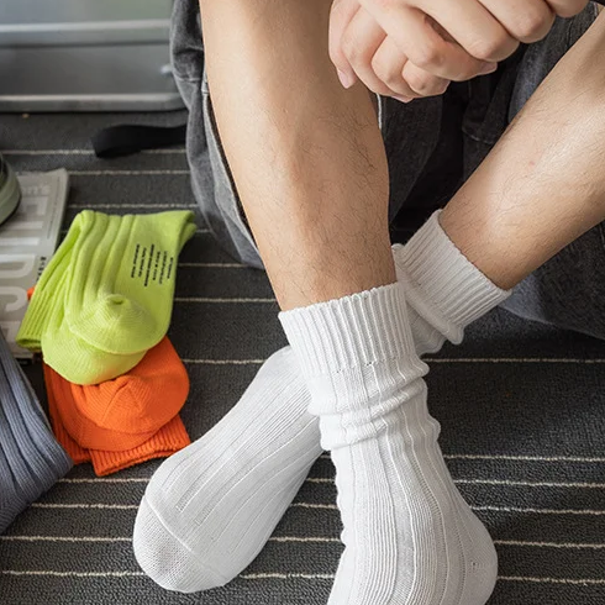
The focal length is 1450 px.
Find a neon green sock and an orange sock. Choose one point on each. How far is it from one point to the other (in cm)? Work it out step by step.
Neon green sock: at (106, 293), depth ~ 114.5 cm
Orange sock: at (122, 413), depth ~ 109.3 cm
Offset in the image plane ~ 9.4 cm
Depth offset = 114.5 - 109.3 = 5.2 cm
Total distance = sqrt(offset in the image plane**2 + depth offset**2) = sqrt(9.4**2 + 5.2**2) = 10.7 cm
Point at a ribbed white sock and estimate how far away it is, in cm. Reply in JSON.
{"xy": [373, 580], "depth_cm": 93.1}
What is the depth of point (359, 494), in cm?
93.2
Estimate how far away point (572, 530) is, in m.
1.041
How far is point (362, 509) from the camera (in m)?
0.933
